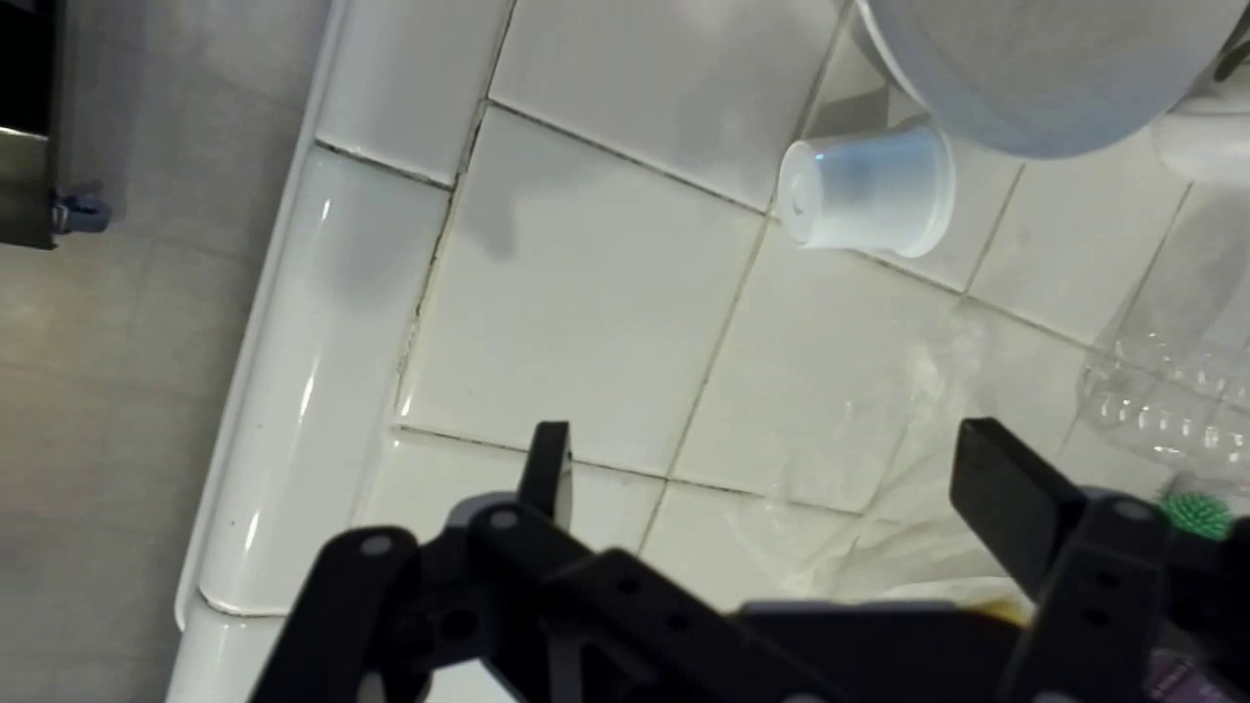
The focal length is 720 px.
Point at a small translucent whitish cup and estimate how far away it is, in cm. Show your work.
Location: (869, 190)
Edge pixels: (778, 181), (955, 191)
Apparent size = sqrt((955 - 778)**2 + (191 - 181)**2) = 177 px
Physical size ~ 5.9 cm
Depth = focal length * physical size / apparent size = 720 * 5.9 / 177 = 24.0 cm
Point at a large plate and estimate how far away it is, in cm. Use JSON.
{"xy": [1055, 78], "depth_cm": 26.6}
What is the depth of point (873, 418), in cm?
32.0
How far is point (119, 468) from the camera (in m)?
1.078
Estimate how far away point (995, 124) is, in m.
0.250
